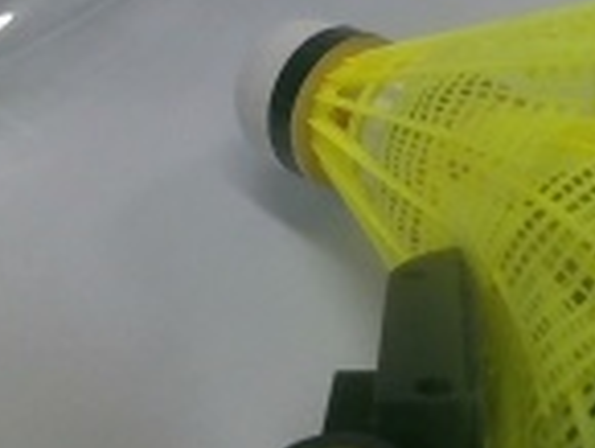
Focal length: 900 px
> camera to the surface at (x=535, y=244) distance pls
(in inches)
Maybe 3.9in.
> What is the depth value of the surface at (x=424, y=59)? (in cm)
It's 14.9cm away.
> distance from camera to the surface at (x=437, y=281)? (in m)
0.095m or so.
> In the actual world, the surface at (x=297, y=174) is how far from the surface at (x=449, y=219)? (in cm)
The distance is about 4.8cm.
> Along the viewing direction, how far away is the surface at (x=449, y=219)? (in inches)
Depth: 4.6in.
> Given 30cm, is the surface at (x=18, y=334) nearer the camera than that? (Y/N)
Y.
